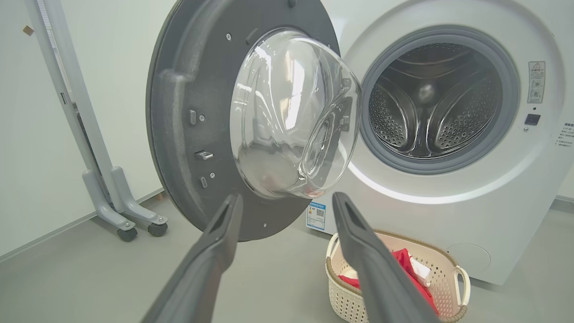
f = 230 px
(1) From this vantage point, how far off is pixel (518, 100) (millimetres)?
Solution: About 480 mm
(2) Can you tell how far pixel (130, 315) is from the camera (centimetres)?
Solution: About 46 cm
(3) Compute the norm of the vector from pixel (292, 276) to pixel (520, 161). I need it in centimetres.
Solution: About 61 cm
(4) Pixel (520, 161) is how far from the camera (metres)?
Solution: About 0.50 m
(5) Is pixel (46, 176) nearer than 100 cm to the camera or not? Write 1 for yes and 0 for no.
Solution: 1
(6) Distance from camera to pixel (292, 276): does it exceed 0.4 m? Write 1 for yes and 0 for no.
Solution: 1
